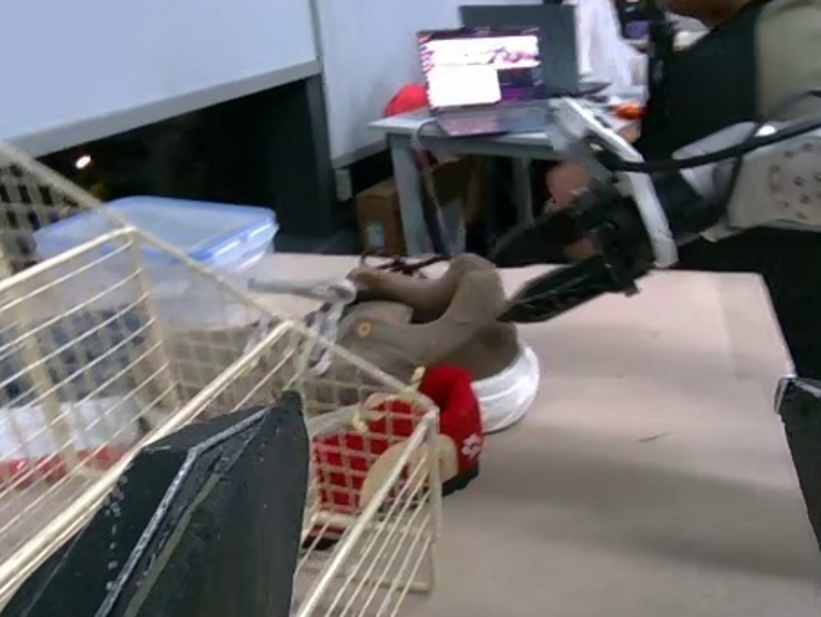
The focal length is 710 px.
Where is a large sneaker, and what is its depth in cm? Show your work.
Pixel: (413, 321)
Endpoints: (359, 270), (539, 378)
Apparent size = √((539 − 359)² + (378 − 270)²) = 210 px
Actual size ≈ 14.5 cm
Depth = focal length × actual size ÷ apparent size = 710 × 14.5 ÷ 210 = 49.0 cm
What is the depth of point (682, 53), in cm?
88.6
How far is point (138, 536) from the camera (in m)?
0.062
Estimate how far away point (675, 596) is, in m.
0.353
